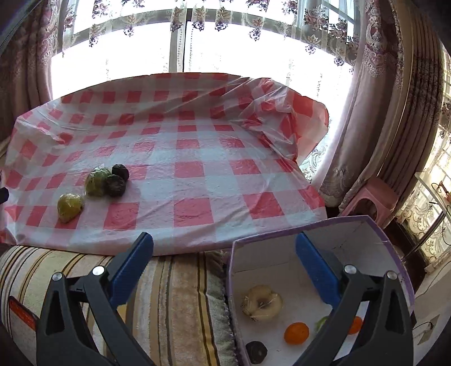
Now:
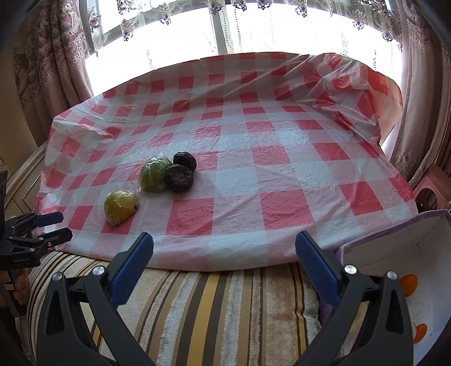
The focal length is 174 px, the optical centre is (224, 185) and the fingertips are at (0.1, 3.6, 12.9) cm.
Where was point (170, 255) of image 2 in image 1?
[104, 244]
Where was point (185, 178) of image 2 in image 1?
[119, 185]
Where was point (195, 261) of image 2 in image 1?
[122, 248]
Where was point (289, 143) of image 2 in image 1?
[208, 159]
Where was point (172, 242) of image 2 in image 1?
[107, 234]
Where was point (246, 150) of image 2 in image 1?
[170, 165]
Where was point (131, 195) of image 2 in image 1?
[78, 197]
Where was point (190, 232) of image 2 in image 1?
[120, 227]
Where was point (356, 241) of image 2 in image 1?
[248, 238]
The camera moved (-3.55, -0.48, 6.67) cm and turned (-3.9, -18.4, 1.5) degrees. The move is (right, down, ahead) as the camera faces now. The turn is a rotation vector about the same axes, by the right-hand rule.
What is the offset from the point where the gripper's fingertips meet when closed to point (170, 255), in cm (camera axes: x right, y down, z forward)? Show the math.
Same point in image 1: (104, 244)
Lens distortion: too large to triangulate
Depth by eye ≈ 16.4 cm
Right of the camera ≈ -5.7 cm
Down from the camera ≈ 7.3 cm
From the fingertips = (right, down, depth) - fingertips = (-5.7, 7.3, 16.4) - (0.1, 3.6, 12.9) = (-5.8, 3.7, 3.5) cm
Between the fingers? no
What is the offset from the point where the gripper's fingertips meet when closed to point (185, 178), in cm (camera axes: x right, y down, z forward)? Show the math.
Same point in image 1: (119, 185)
Lens distortion: too large to triangulate
Depth by eye ≈ 23.2 cm
Right of the camera ≈ -5.4 cm
Down from the camera ≈ -1.0 cm
From the fingertips = (right, down, depth) - fingertips = (-5.4, -1.0, 23.2) - (0.1, 3.6, 12.9) = (-5.5, -4.6, 10.3) cm
Between the fingers? no
